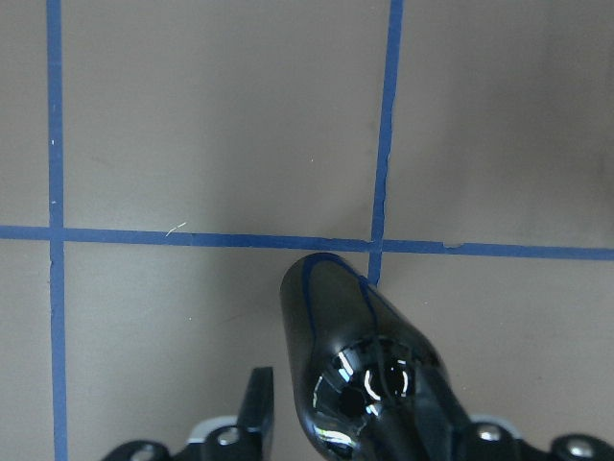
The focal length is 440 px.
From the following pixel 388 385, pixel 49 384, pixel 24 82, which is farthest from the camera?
pixel 49 384

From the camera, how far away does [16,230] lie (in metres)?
0.325

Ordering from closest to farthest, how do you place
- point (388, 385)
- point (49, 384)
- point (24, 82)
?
point (388, 385) < point (24, 82) < point (49, 384)

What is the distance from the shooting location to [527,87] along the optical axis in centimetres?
34.4

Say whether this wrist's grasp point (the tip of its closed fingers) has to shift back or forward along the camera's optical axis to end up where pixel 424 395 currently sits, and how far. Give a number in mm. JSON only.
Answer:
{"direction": "back", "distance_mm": 19}

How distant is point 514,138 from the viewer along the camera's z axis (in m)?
0.349

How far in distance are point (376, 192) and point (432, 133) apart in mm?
62

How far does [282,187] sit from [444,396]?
0.753ft

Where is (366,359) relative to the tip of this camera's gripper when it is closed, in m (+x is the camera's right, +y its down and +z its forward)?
(0.010, -0.007, 0.017)

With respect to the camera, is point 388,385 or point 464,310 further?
point 464,310

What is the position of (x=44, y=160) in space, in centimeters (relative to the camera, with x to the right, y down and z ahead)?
(-19.3, -5.0, 32.0)

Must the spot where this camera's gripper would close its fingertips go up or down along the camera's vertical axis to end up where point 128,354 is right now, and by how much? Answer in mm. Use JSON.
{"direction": "down", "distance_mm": 39}

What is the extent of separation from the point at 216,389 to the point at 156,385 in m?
0.047

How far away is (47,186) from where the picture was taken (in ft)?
1.060

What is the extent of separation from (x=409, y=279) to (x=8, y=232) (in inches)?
12.03

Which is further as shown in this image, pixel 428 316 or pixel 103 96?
pixel 428 316

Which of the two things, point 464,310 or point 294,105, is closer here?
point 294,105

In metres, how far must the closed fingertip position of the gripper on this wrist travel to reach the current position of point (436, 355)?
0.053

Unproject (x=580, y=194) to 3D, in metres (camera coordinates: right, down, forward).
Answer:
(0.219, -0.029, 0.360)

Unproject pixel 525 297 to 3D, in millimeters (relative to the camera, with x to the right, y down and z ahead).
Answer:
(178, 56, 369)

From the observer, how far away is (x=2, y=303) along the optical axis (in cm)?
33.2

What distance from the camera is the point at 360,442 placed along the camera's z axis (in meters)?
0.159

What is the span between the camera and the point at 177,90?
0.322 metres

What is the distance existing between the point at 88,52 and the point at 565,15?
356mm

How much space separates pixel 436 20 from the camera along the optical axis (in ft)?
1.086

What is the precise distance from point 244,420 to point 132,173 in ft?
0.833

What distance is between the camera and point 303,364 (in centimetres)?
19.3
